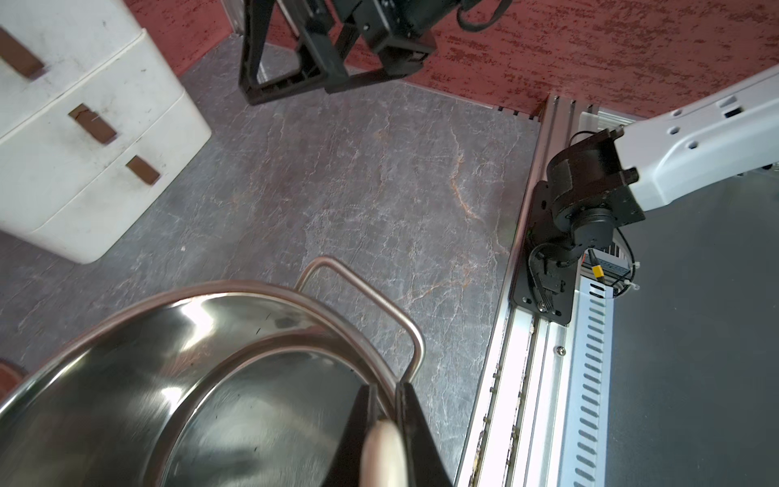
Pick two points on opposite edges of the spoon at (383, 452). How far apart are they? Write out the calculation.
Physical size ≈ 1.1 cm
Edges: (361, 452), (405, 452)
Apparent size = 405 − 361 = 44 px
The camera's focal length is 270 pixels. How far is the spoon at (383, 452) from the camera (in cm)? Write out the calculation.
Distance = focal length × physical size ÷ apparent size = 270 × 1.1 ÷ 44 = 6.8 cm
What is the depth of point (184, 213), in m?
0.414
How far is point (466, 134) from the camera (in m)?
0.485
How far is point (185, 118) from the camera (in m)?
0.433
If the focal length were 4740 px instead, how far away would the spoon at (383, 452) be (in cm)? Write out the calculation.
Distance = focal length × physical size ÷ apparent size = 4740 × 1.1 ÷ 44 = 118.5 cm
